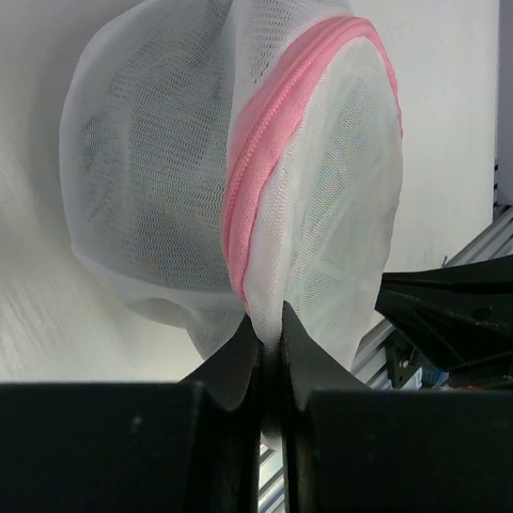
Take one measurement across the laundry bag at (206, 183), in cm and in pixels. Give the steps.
Actual size ≈ 15.9 cm
Opposite edges: (62, 183), (400, 183)
Apparent size = 400 − 62 = 338 px
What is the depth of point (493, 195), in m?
0.603
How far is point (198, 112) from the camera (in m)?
0.147
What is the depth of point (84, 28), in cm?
19.3
